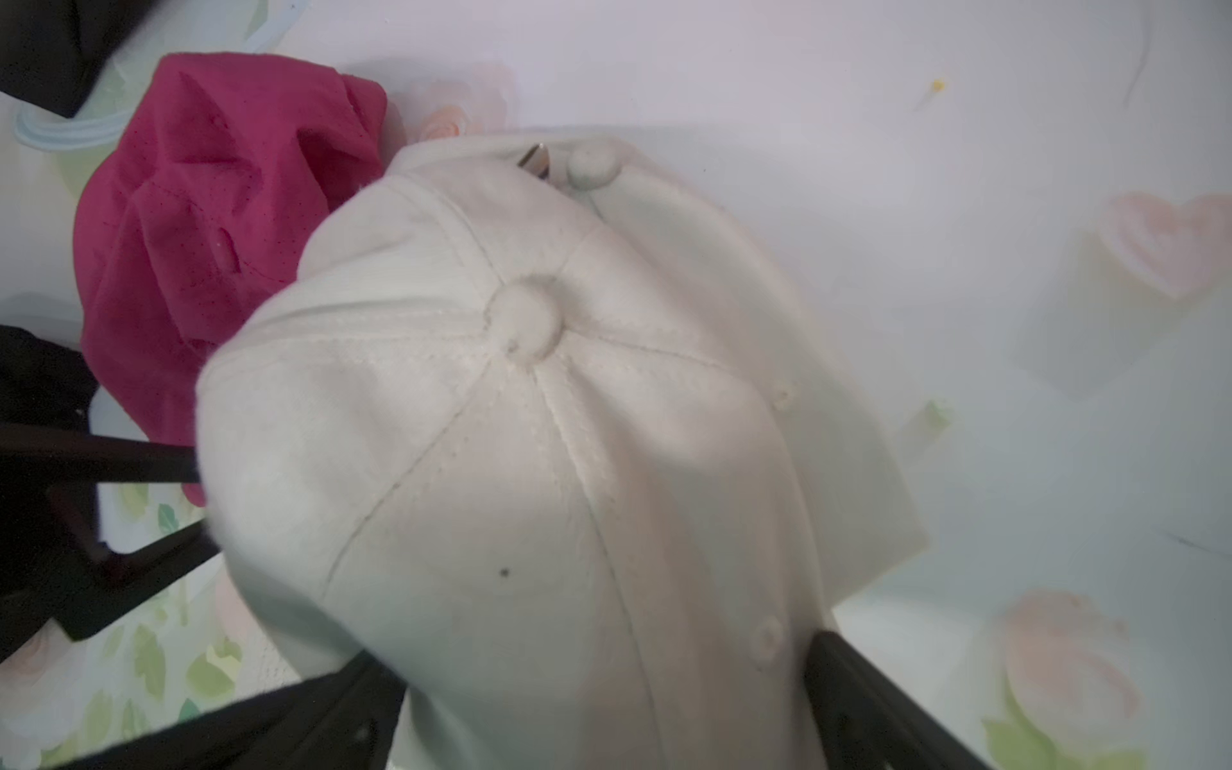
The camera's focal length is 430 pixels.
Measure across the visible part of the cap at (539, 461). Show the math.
Physical span ≈ 13.2 cm
Edges: (292, 285), (805, 651)
Span in the image = √((805 − 292)² + (651 − 285)²) = 630 px
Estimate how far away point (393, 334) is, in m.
0.084
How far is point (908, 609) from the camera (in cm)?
14.3
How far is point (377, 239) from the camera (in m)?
0.099
